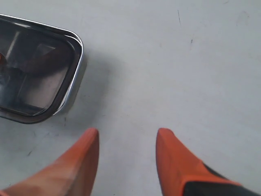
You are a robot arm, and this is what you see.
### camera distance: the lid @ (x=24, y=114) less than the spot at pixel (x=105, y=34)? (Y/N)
Y

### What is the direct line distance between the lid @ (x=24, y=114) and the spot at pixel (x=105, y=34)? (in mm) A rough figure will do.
roughly 197 millimeters

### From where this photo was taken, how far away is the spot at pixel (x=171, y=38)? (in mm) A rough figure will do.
roughly 370 millimeters

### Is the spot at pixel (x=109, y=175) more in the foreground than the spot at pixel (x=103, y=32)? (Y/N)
Y

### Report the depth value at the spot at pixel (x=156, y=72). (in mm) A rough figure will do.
roughly 358 millimeters

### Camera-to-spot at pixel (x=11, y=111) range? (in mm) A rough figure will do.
roughly 311 millimeters

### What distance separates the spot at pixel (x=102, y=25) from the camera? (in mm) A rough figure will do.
roughly 384 millimeters

